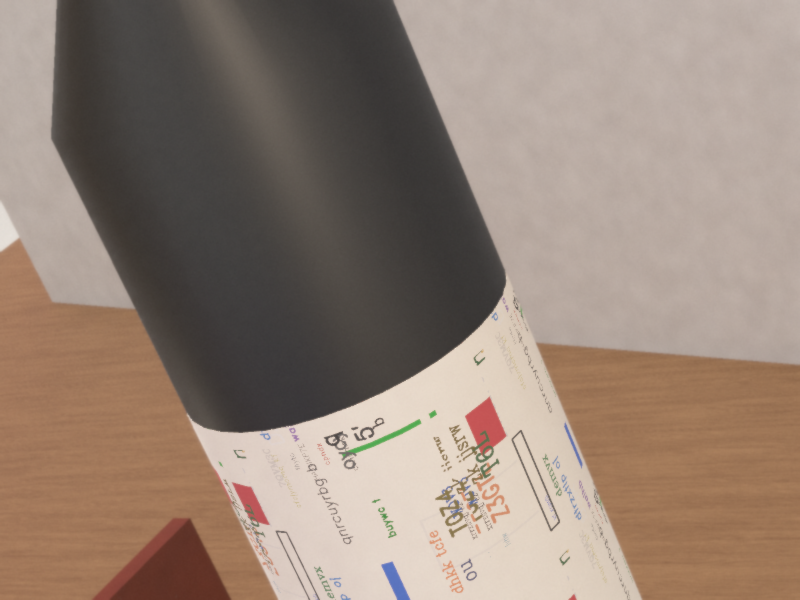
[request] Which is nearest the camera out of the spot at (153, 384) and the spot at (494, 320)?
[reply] the spot at (494, 320)
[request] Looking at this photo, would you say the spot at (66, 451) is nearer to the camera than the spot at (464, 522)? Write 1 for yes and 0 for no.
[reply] 0
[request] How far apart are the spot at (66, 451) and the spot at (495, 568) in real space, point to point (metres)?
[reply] roughly 4.399 m
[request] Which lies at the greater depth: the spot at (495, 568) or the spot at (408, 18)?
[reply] the spot at (408, 18)
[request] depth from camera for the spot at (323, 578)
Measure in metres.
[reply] roughly 0.484 m
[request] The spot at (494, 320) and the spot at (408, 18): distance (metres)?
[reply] roughly 3.565 m
